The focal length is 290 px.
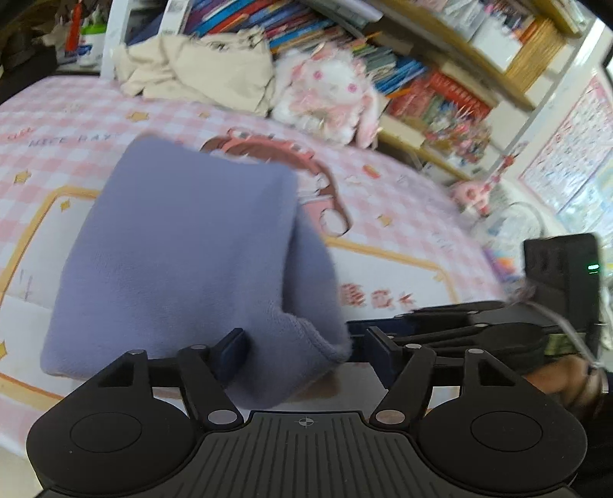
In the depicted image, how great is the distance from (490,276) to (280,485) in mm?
538

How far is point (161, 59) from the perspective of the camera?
365 mm

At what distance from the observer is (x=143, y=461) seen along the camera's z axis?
0.132ft

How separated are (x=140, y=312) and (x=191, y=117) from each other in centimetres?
35.7

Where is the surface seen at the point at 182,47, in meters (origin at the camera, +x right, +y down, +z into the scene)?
(-0.226, -0.393, 0.371)

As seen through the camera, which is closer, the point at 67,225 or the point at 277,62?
the point at 67,225

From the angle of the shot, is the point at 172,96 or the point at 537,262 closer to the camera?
the point at 537,262

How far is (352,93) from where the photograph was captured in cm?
42.2

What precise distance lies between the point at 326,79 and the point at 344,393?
45.2 cm

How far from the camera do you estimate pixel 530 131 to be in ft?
1.62

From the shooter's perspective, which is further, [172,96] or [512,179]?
[512,179]

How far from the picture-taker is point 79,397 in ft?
0.18

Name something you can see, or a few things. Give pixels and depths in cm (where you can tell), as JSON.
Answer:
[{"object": "pink-white plush rabbit", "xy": [330, 92], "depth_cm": 41.8}, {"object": "pink checked bed sheet", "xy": [383, 199], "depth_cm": 44.2}, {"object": "folded lavender-blue fleece garment", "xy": [184, 245]}]

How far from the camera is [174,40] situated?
1.170 ft

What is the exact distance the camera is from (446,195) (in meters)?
0.60

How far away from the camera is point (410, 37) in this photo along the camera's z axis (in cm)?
48.8

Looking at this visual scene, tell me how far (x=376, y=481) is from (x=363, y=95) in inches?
20.60

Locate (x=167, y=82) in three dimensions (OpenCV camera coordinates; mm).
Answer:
(-244, -316, 381)
